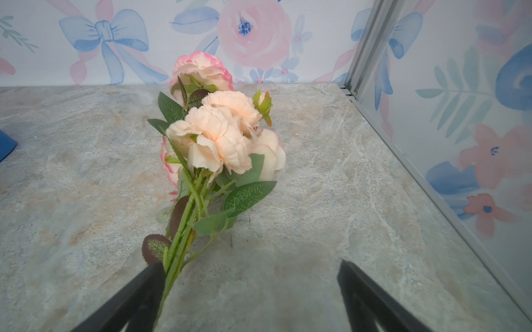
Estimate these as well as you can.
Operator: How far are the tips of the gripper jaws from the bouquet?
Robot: approx. 8.9 cm
